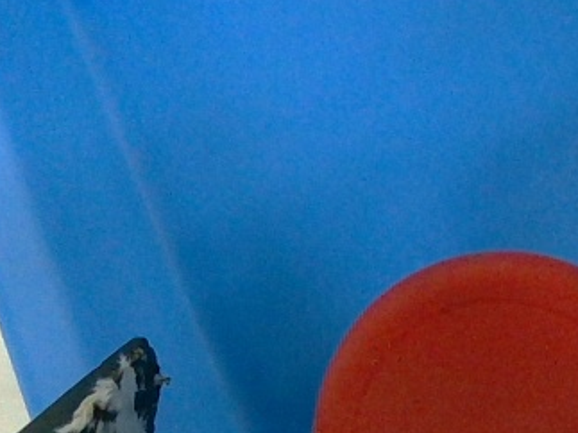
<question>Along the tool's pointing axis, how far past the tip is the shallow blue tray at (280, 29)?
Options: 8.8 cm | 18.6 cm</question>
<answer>8.8 cm</answer>
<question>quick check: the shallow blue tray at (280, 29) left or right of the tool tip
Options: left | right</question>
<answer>left</answer>
